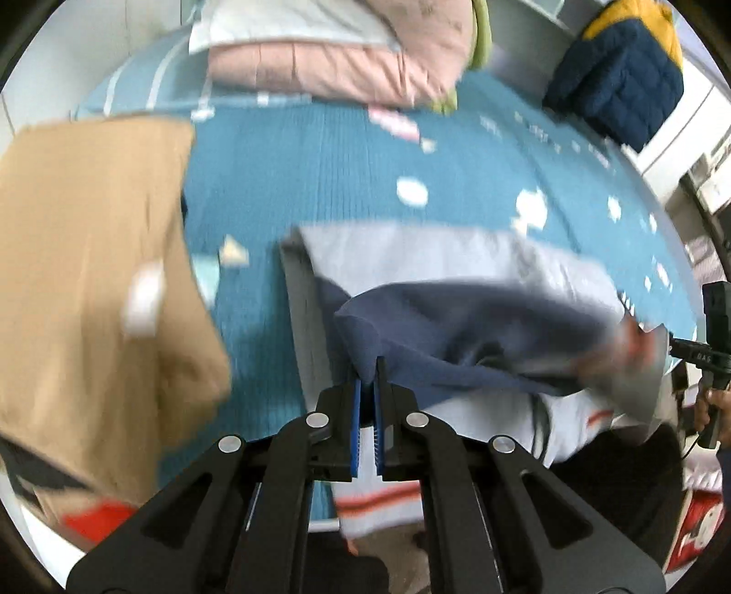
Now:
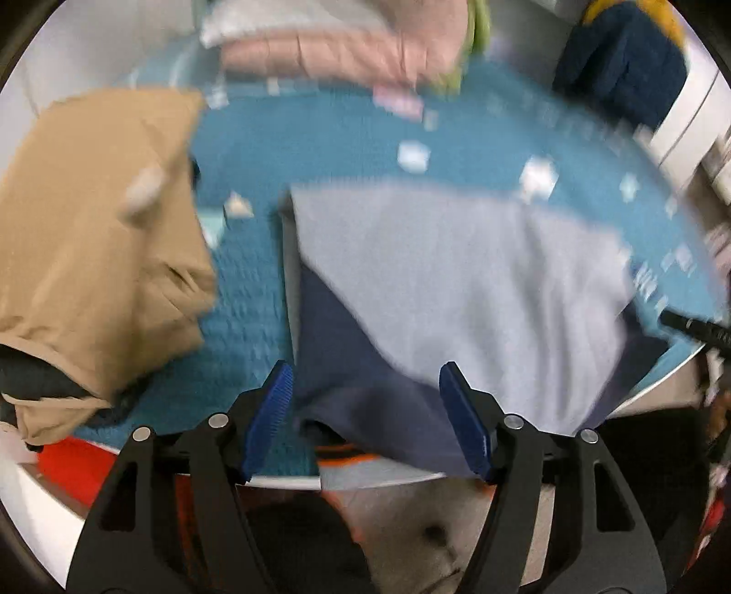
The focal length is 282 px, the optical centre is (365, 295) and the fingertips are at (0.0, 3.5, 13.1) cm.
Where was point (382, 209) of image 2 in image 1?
[388, 248]
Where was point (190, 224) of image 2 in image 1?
[191, 294]
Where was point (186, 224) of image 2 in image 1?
[187, 300]
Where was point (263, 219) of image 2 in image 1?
[262, 268]
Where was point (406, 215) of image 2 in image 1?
[411, 252]
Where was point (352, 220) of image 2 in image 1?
[360, 261]
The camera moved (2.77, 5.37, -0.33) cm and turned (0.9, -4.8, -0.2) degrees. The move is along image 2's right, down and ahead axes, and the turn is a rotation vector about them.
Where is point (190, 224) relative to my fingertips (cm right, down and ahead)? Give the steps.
Match in image 1: (191, 294)
Lens distortion: too large to triangulate
Depth ≈ 17.7 cm
Right of the camera ≈ -13.2 cm
Down from the camera ≈ -5.4 cm
Offset = (right, down, depth) - fingertips = (-13.2, -5.4, 17.7) - (0.0, 3.5, 13.1) = (-13.2, -8.9, 4.6) cm
Would closing now pinch that exact spot? no
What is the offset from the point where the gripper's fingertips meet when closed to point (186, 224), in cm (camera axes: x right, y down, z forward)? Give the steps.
Match in image 1: (187, 300)
Lens distortion: too large to triangulate
Depth ≈ 17.0 cm
Right of the camera ≈ -13.1 cm
Down from the camera ≈ -5.2 cm
Offset = (right, down, depth) - fingertips = (-13.1, -5.2, 17.0) - (0.0, 3.5, 13.1) = (-13.1, -8.7, 3.9) cm
Would closing now pinch that exact spot? no
